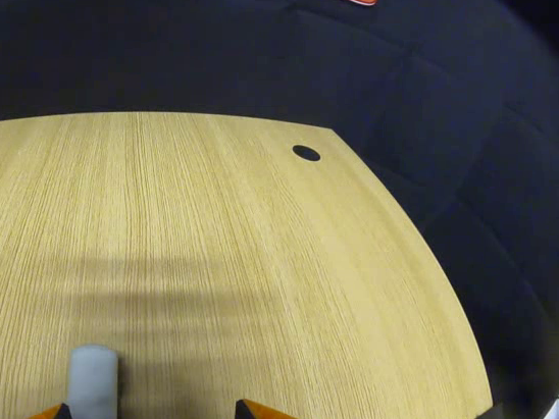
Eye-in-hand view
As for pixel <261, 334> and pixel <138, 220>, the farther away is pixel <138, 220>.
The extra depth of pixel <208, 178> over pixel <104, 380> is 27.9 cm.
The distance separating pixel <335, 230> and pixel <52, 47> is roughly 56.3 cm.
